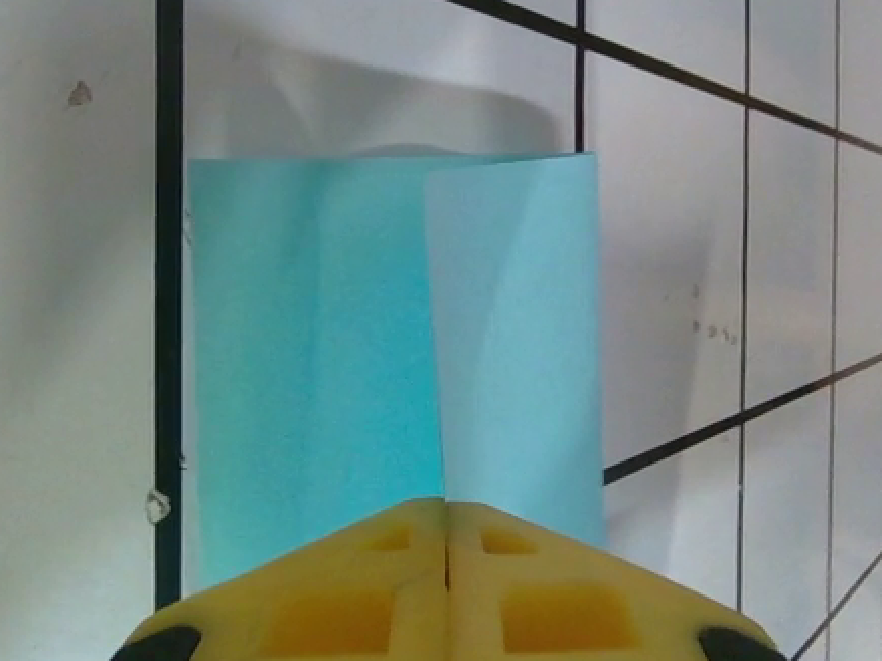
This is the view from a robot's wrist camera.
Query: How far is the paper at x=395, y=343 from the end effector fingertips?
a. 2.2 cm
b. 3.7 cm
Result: b
